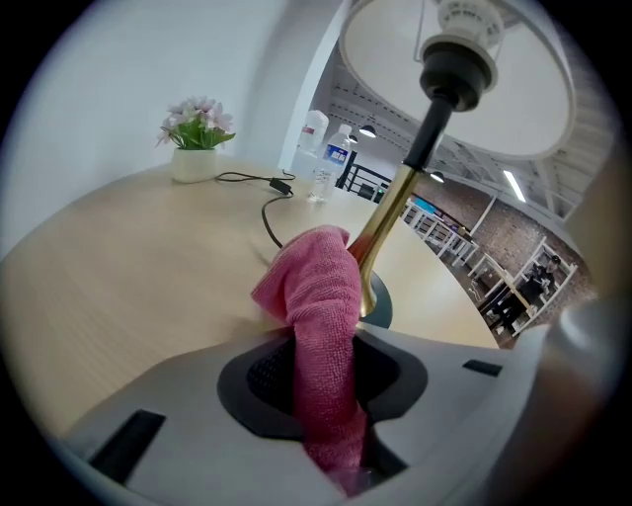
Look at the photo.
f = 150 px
Where along the depth axis is the point at (294, 293), counting from the camera in cm?

Close to 10.1cm.

What is the distance between the camera and the point at (394, 255) in cm?

32.5cm from the camera.

Is the point at (258, 173) more remote from the camera than the point at (382, 211)?

Yes.

what depth is the point at (263, 351) at
Measure in cm.

About 6.7cm from the camera.

Depth of the point at (308, 379) from the viewer in cm?

The depth is 7.5cm.

Estimate the camera's range to the point at (411, 172). Measure in cm.

I'd say 8.7cm.

What's the distance between the point at (382, 211) and the point at (308, 379) in cm?

Around 12.5cm.

